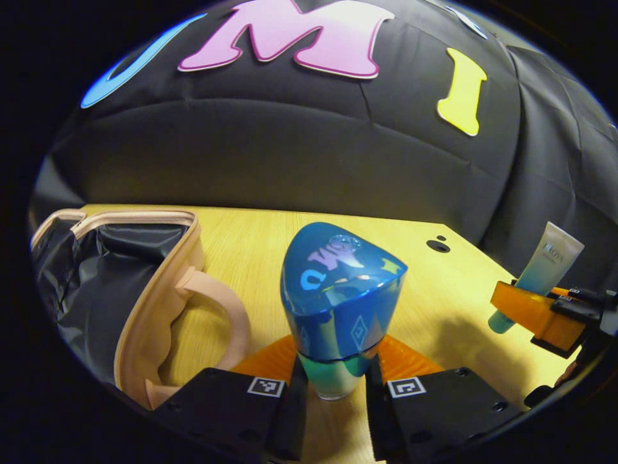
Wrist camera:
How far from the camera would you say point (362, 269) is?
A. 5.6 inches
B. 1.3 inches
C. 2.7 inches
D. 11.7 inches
C
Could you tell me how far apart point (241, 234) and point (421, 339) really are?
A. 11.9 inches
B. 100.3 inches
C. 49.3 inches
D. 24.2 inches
A
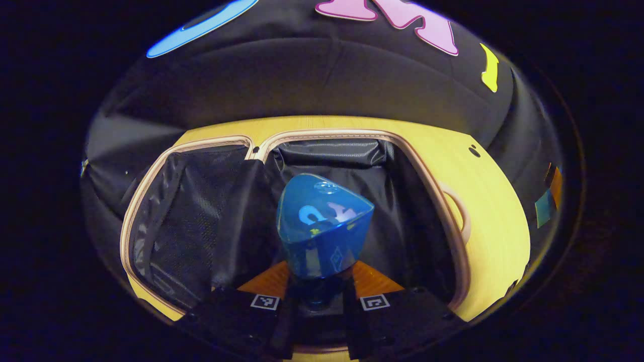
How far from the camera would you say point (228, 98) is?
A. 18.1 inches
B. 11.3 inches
B
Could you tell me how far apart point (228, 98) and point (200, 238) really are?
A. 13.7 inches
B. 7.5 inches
A
